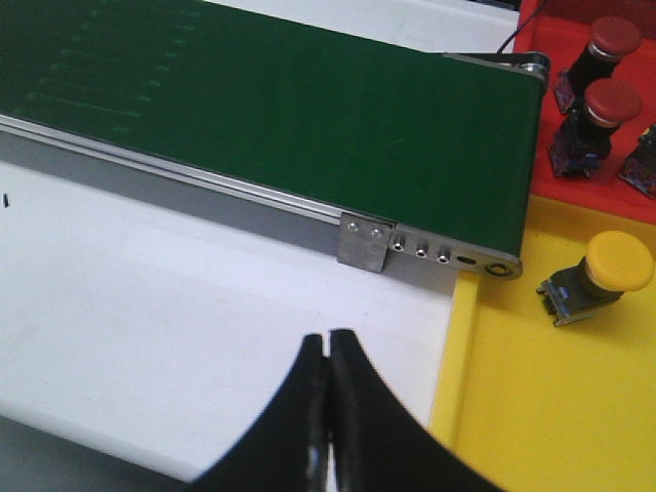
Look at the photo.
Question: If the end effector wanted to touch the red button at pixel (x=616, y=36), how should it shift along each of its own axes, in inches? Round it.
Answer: Roughly 8 in right, 3 in up and 12 in forward.

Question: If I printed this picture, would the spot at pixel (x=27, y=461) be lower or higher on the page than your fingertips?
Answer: In the picture, the spot at pixel (x=27, y=461) appears lower than the fingertips.

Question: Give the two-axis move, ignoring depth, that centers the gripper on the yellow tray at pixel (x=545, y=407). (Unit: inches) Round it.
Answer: Adjust 5 in right and 6 in down.

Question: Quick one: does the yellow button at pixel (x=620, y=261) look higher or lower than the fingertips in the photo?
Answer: The yellow button at pixel (x=620, y=261) is higher in the photo.

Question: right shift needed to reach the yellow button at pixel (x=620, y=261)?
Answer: yes

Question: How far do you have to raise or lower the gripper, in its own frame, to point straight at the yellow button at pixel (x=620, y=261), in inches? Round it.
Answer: The gripper's vertical error to the yellow button at pixel (x=620, y=261), expressed in its own frame, is 2 in down.

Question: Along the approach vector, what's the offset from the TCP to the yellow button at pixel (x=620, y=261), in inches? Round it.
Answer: About 7 in along the axis.

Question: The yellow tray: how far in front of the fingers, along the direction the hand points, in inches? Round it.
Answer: Looks like 7 in.

